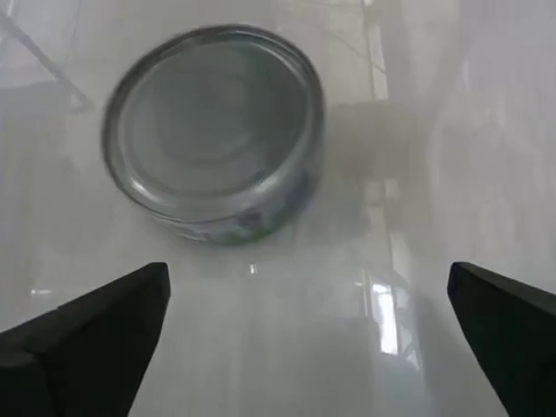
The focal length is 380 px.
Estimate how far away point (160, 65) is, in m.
0.145
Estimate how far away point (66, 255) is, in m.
0.164
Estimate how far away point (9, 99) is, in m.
0.201
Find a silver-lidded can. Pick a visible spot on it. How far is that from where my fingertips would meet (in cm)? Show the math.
Where the fingertips would meet: pixel (311, 278), depth ≈ 11.0 cm
Silver-lidded can: pixel (212, 139), depth ≈ 13.3 cm
Ahead = object depth - fingertip depth = 13.3 - 11.0 = 2.3 cm
Right of the fingertips ≈ -3.3 cm
Down from the fingertips ≈ -4.5 cm
Straight-line distance = √(ahead² + right² + down²) = √(2.3² + (-3.3)² + (-4.5)²) = 6.0 cm
